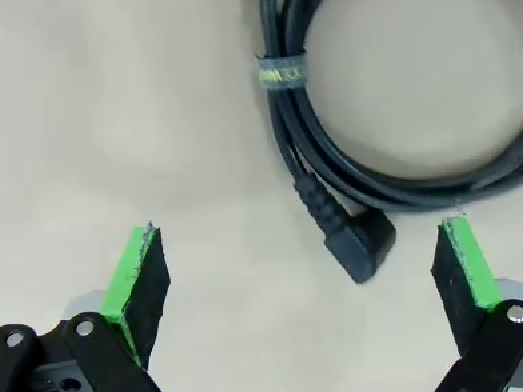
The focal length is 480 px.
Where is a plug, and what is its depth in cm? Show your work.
Position in the image: (359, 240)
Endpoints: (311, 175), (381, 262)
Apparent size = √((381 − 311)² + (262 − 175)²) = 112 px
Actual size ≈ 5.0 cm
Depth = focal length × actual size / apparent size = 480 × 5.0 / 112 = 21.4 cm
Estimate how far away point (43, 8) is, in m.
0.186
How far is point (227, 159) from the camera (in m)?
0.217
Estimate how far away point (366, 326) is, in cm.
25.8
